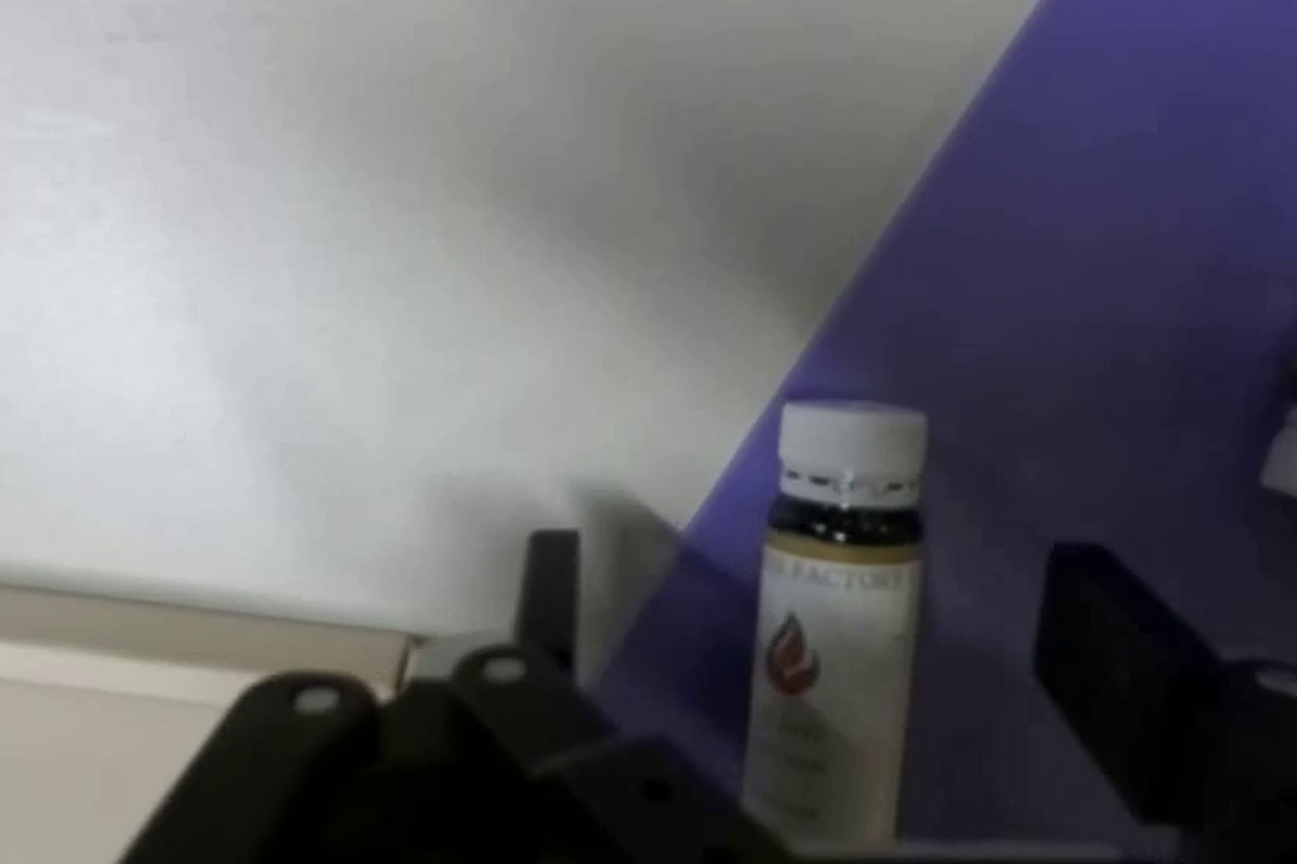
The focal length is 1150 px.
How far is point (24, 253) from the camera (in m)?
0.175
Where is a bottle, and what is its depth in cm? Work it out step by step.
Pixel: (839, 667)
Edges: (757, 619), (915, 633)
Size in the image = √((915 − 757)² + (633 − 619)²) = 159 px
Actual size ≈ 2.3 cm
Distance = focal length × actual size / size in the image = 1150 × 2.3 / 159 = 16.6 cm
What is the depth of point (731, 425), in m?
0.188
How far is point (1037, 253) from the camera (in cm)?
18.7
